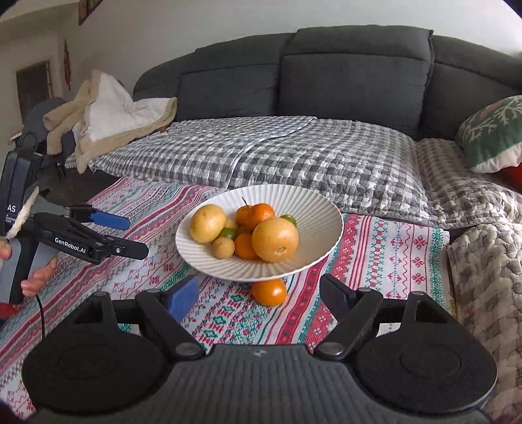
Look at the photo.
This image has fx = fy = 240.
Is the orange fruit located at (276, 237) wider than 1 inch across?
(A) No (B) Yes
B

Is the small yellow fruit located at (207, 222) narrow enough to fit between gripper fingers that open to 2 inches?
(A) No (B) Yes
B

Along the camera's axes, how far is it from the orange fruit located at (276, 237) to the small yellow fruit located at (207, 222) in each of left/right, up/down and forward/back?
(A) left by 3 inches; up by 1 inch; forward by 1 inch (B) right by 3 inches; up by 1 inch; forward by 1 inch
A

